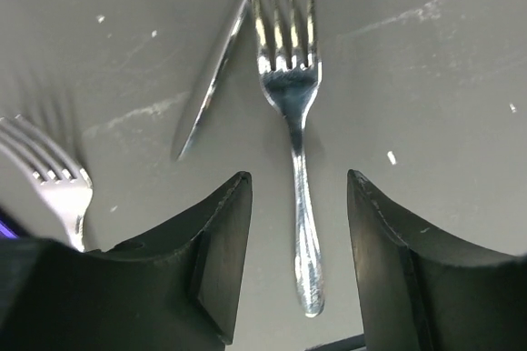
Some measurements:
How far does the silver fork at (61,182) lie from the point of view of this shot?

6.7 inches.

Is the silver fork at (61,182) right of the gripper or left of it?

Left.

